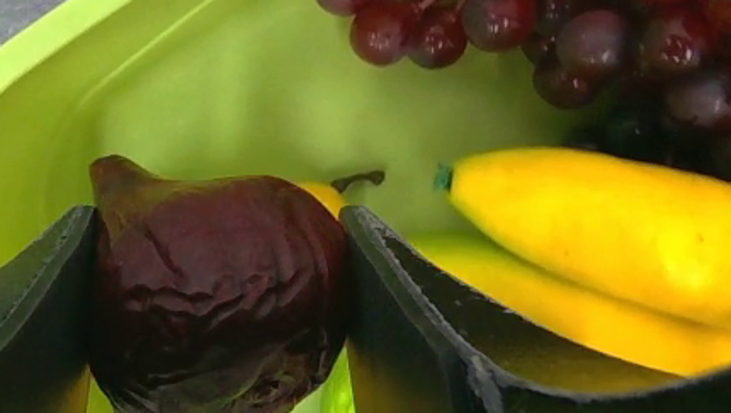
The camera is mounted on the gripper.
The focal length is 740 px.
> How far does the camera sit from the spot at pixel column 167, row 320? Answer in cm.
11.7
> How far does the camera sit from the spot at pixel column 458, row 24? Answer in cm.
23.5
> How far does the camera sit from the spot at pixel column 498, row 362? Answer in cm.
7.8
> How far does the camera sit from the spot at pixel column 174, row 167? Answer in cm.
24.1
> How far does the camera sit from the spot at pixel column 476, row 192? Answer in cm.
19.8
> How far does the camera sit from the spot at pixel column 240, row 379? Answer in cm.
12.4
